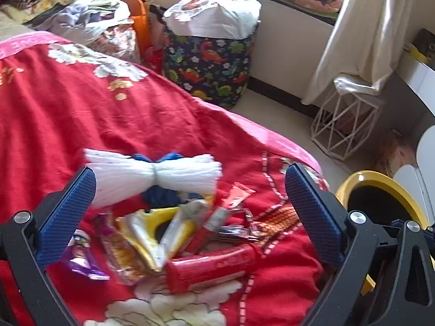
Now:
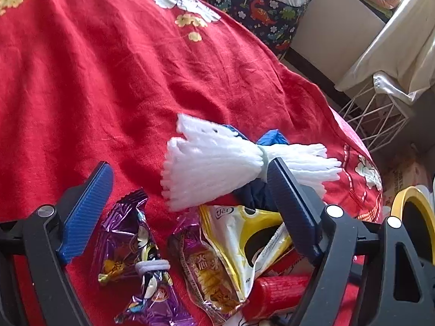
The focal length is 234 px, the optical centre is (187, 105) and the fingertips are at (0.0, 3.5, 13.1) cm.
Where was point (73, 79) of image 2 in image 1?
[35, 140]
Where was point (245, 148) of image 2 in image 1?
[134, 164]
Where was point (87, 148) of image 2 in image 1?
[45, 178]
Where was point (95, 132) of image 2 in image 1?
[49, 169]
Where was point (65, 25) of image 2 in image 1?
[30, 105]
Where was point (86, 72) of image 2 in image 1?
[43, 135]
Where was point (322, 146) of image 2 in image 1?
[208, 155]
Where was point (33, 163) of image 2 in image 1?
[16, 190]
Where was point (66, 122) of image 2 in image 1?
[34, 165]
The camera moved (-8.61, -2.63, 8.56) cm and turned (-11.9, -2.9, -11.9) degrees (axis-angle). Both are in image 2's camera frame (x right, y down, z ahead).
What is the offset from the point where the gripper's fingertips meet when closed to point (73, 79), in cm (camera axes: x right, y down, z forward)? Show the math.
In image 1: (35, 140)
Lens distortion: too large to triangulate
Depth ≈ 17.0 cm
Right of the camera ≈ -9.1 cm
Down from the camera ≈ -2.1 cm
Offset = (right, down, depth) - fingertips = (-9.1, -2.1, 17.0) - (0.0, 3.5, 13.1) = (-9.1, -5.6, 3.9) cm
Is that point where the fingertips would close? no
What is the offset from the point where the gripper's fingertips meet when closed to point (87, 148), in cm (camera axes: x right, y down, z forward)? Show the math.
In image 1: (45, 178)
Lens distortion: too large to triangulate
Depth ≈ 13.7 cm
Right of the camera ≈ -6.4 cm
Down from the camera ≈ 2.7 cm
Offset = (right, down, depth) - fingertips = (-6.4, 2.7, 13.7) - (0.0, 3.5, 13.1) = (-6.4, -0.8, 0.6) cm
Is that point where the fingertips would close? no
